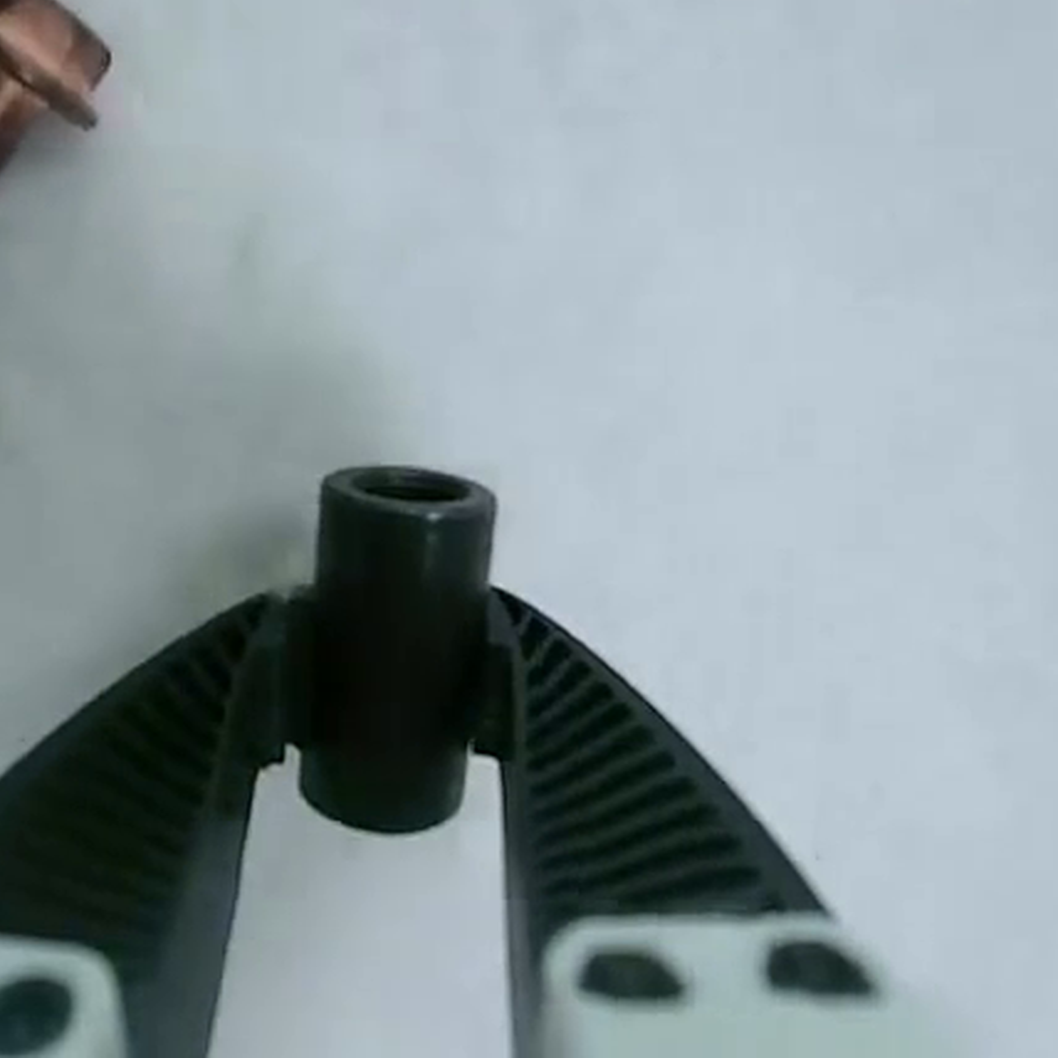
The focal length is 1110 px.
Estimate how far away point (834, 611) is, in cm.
14.3
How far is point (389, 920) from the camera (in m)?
0.144
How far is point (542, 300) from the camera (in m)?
0.139
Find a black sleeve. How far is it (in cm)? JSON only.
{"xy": [401, 614], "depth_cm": 11.8}
